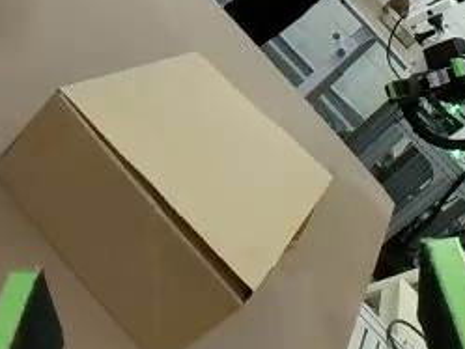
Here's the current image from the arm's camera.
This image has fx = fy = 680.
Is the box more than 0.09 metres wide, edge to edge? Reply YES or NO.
YES

